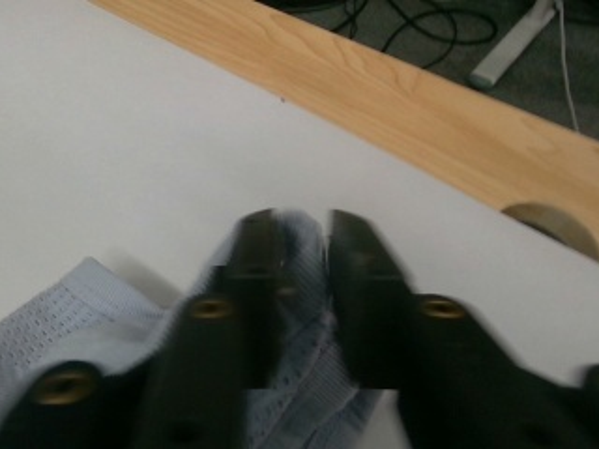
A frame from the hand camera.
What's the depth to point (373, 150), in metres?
about 0.218 metres
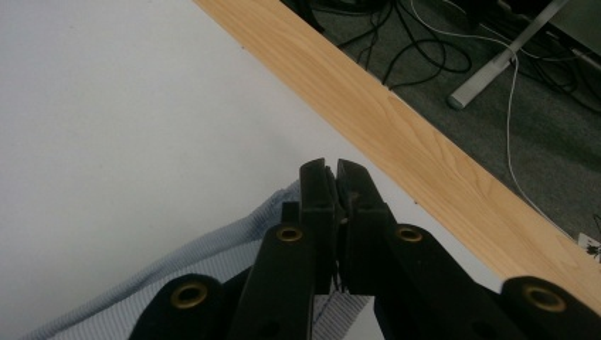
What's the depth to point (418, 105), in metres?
about 1.209 metres
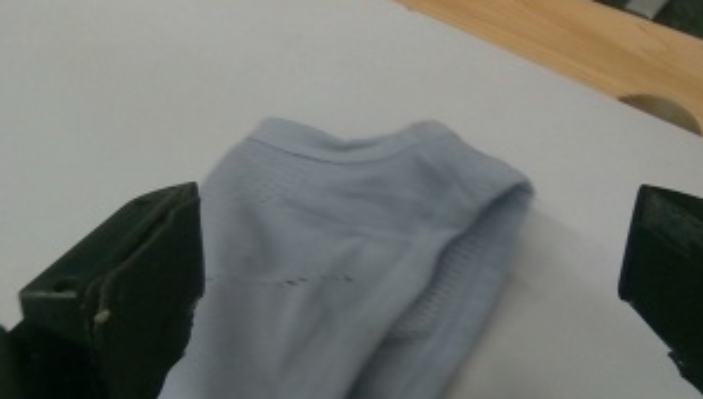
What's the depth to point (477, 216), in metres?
about 0.198 metres
